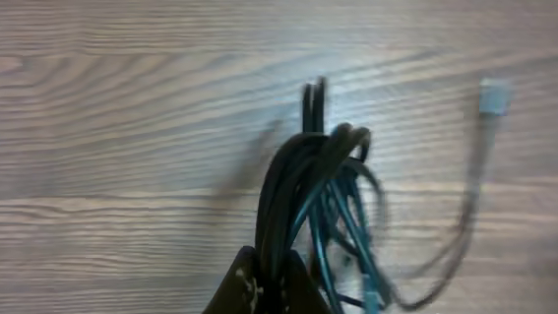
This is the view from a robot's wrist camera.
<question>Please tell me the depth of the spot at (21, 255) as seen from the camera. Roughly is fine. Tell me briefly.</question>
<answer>Maybe 27 centimetres.</answer>
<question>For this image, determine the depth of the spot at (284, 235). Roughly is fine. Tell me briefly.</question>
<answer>9 centimetres, roughly.</answer>
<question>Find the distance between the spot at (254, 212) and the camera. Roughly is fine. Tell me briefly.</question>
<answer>28 centimetres from the camera.</answer>
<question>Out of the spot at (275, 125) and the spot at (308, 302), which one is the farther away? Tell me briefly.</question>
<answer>The farther one is the spot at (275, 125).</answer>
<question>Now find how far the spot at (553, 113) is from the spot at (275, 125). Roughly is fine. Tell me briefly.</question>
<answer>26 centimetres</answer>
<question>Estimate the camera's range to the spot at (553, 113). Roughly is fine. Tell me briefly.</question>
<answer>Roughly 29 centimetres from the viewpoint.</answer>
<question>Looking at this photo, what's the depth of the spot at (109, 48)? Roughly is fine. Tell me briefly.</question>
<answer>That's 28 centimetres.</answer>
